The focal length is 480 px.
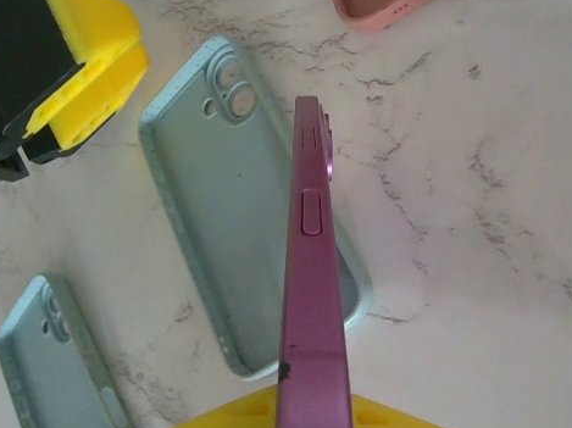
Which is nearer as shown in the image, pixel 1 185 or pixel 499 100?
pixel 499 100

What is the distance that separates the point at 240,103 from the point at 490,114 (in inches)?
4.57

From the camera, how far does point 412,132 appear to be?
0.18m

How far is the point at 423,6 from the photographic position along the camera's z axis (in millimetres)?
185

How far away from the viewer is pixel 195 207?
0.785 ft

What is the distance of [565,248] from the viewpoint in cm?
14.6

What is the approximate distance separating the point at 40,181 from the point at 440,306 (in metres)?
0.27

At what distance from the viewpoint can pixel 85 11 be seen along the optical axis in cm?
18.8

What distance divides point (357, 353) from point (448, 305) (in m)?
0.04

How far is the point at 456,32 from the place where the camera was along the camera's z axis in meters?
0.18

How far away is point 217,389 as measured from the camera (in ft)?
0.71

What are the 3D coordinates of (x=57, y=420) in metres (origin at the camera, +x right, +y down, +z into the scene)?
(-0.130, 0.118, 0.276)

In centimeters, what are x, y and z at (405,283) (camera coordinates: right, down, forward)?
(4.4, 2.6, 17.5)

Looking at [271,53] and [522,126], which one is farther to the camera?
[271,53]

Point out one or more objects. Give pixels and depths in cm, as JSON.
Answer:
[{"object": "light-blue case", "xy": [217, 204], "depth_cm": 23.2}, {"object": "purple phone", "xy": [315, 338], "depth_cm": 7.1}]

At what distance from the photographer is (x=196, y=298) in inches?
9.12

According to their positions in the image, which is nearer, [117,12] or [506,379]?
[506,379]

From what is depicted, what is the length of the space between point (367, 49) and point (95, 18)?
10.7 cm
